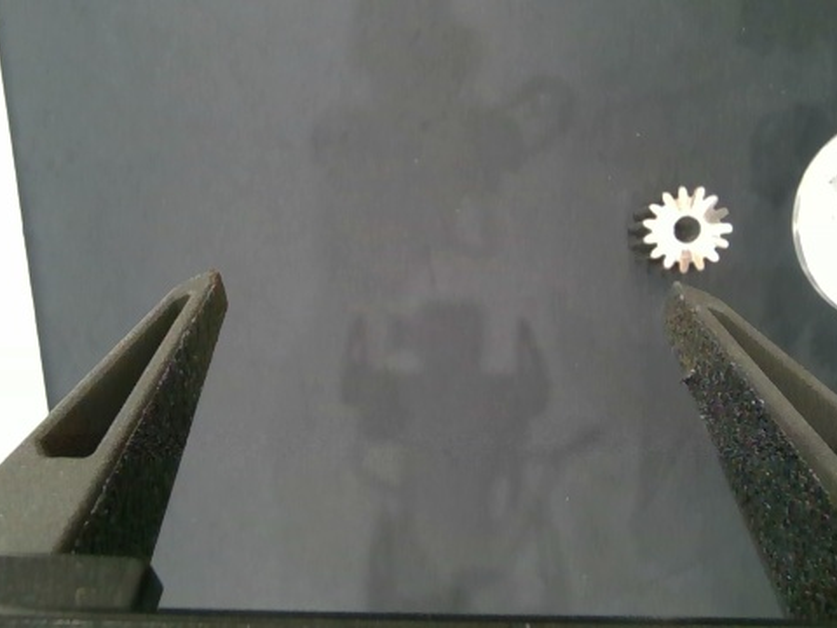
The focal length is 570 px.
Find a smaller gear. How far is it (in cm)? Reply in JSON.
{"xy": [682, 227], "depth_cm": 35.2}
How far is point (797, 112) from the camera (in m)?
0.353
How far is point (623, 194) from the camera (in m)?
0.364
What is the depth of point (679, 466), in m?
0.371
